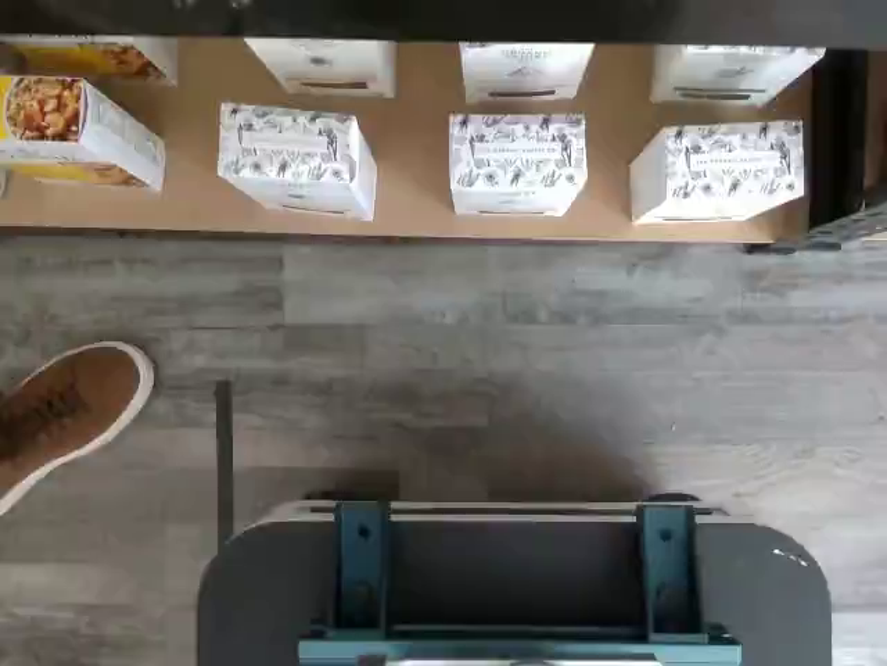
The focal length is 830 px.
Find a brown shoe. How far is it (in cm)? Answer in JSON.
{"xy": [63, 416], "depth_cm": 96.9}
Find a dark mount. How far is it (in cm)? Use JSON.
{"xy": [512, 583], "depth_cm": 67.8}
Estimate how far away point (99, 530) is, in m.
1.024
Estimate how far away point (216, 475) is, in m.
1.019
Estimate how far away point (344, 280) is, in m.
1.014
